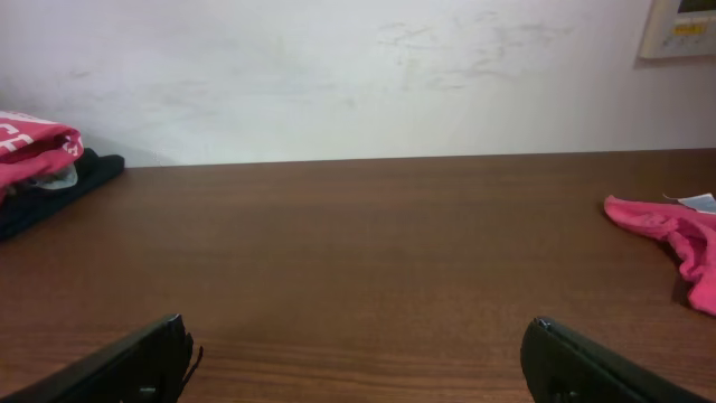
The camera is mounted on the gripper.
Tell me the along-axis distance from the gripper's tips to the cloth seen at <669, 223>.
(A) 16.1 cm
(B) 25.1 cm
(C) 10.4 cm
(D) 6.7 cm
B
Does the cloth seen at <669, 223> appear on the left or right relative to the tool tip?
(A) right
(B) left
A
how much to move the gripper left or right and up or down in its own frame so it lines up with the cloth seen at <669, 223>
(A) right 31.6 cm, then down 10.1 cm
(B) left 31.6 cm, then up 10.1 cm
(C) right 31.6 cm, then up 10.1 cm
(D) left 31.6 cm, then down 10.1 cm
A
